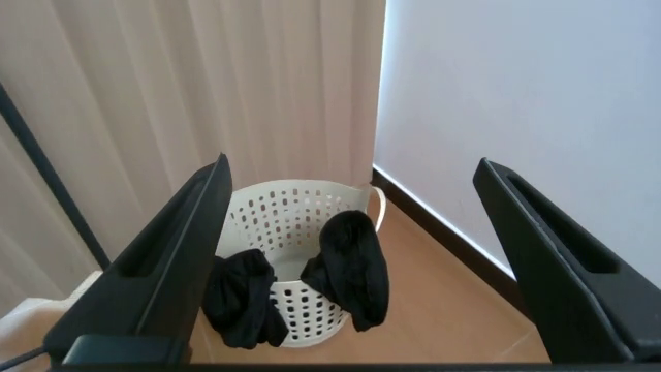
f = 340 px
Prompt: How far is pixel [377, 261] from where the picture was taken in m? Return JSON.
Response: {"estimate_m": 0.652}

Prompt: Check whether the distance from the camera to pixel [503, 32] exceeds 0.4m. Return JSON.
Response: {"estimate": true}

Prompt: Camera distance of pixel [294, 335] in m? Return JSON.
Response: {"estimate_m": 0.801}

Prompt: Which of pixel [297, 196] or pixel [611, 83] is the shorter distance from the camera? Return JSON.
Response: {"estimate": "pixel [611, 83]"}

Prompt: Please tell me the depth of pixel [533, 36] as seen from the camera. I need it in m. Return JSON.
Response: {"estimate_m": 0.701}

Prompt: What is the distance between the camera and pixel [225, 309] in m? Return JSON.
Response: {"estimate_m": 0.690}

